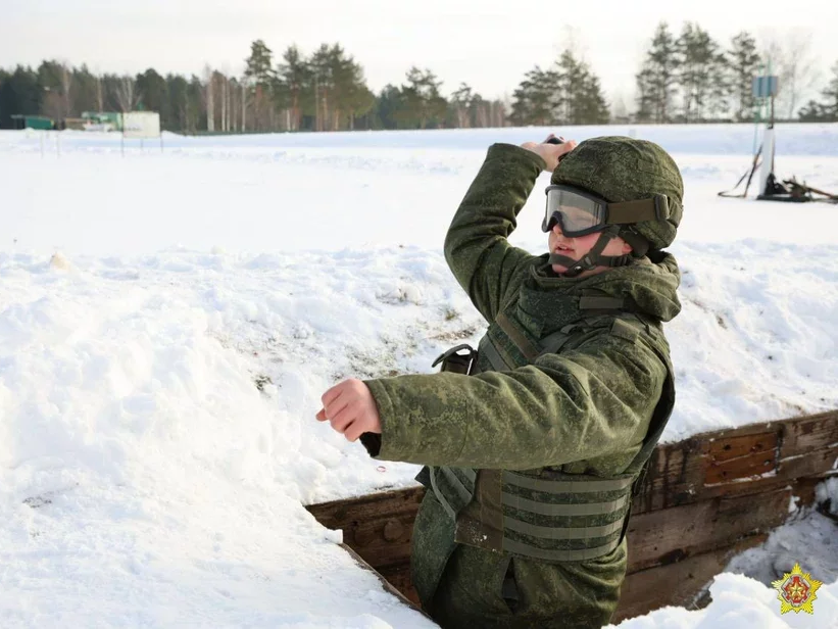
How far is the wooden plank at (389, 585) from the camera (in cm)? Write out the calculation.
Endpoints: (339, 544), (427, 618)
True size ≈ 39.3 cm
Apparent size = sqrt((427 - 339)^2 + (618 - 544)^2) = 115 px
Focal length ≈ 820 px
Distance from the camera = focal length * true size / apparent size = 820 * 39.3 / 115 = 280.2 cm
